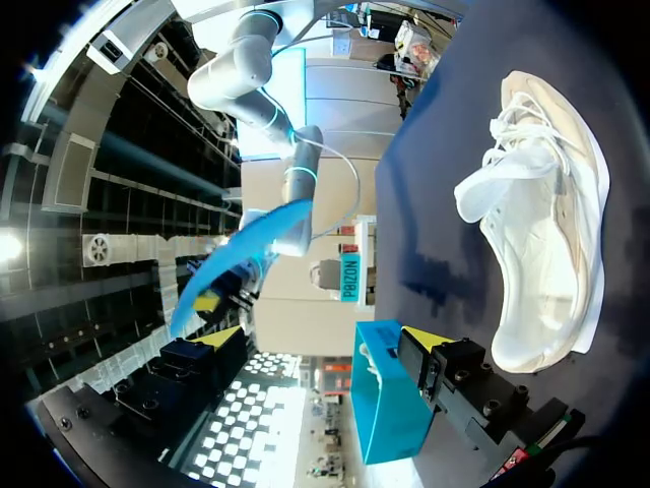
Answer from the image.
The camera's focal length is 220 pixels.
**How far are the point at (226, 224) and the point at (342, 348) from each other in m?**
About 6.76 m

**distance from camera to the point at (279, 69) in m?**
About 1.39 m

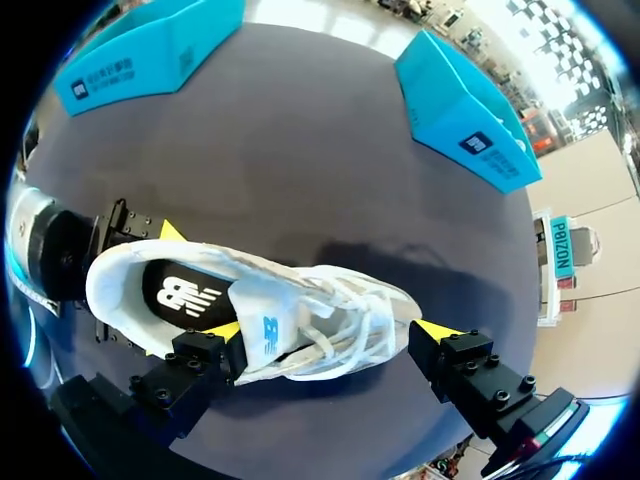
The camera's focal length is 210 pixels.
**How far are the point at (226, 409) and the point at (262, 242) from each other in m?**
About 0.20 m

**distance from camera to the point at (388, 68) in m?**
About 0.36 m

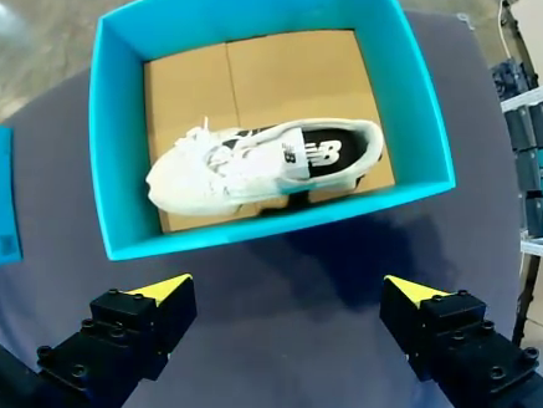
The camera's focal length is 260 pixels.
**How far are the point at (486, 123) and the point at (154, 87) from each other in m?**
About 0.60 m

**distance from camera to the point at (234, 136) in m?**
About 0.28 m

